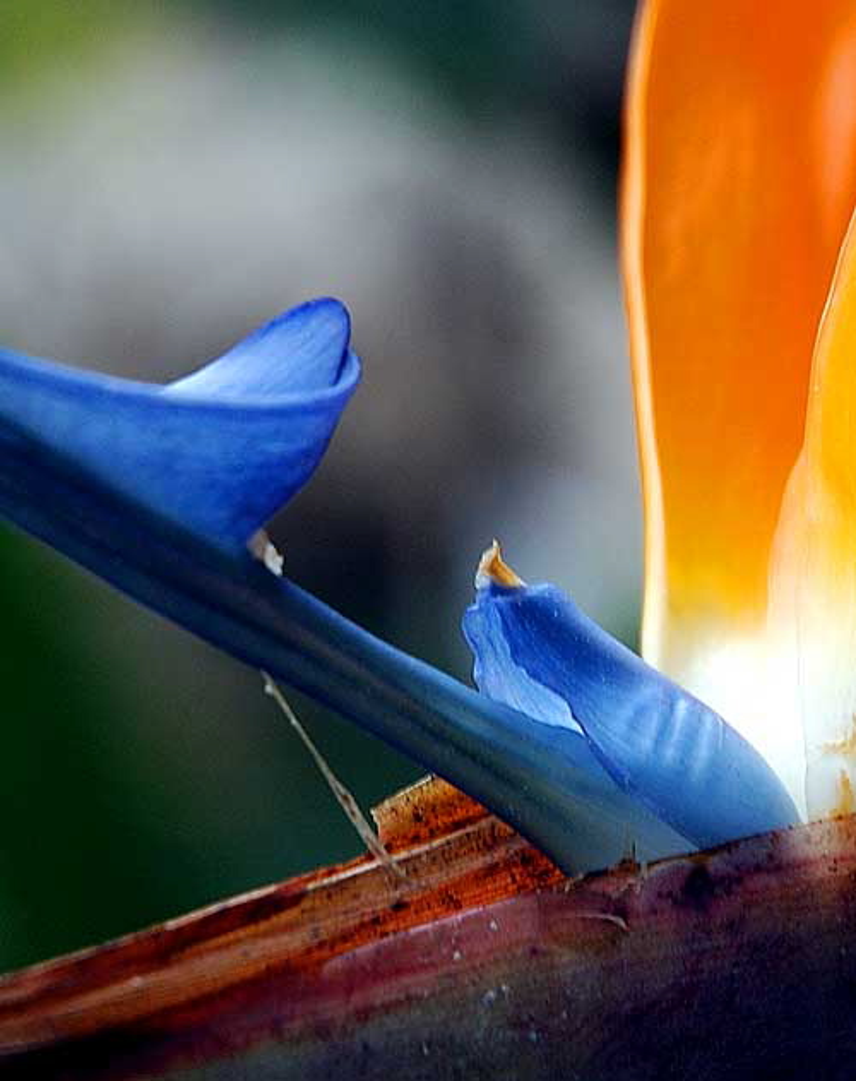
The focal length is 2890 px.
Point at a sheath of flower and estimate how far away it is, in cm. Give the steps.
Pixel: (618, 710)
Edges: (478, 600), (769, 826)
Size in the image = sqrt((769 - 478)**2 + (826 - 600)**2) = 368 px
Real size ~ 2.2 cm
Distance = focal length * real size / size in the image = 2890 * 2.2 / 368 = 17.3 cm
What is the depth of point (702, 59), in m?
0.199
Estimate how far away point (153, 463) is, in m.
0.155
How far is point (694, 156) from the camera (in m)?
0.200
